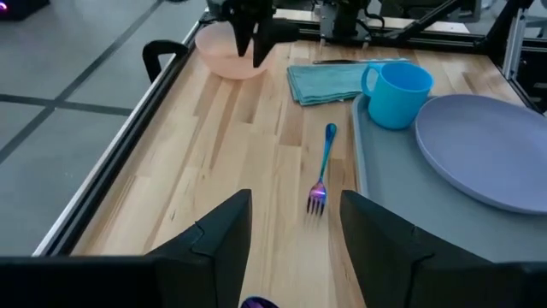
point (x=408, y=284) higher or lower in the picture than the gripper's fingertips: Lower
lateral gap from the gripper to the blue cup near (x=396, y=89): Right: 0.178 m
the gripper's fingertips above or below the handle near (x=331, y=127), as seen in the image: Below
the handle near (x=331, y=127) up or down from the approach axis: Down
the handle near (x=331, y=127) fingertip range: 0.407 m
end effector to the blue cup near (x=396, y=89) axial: 0.346 m
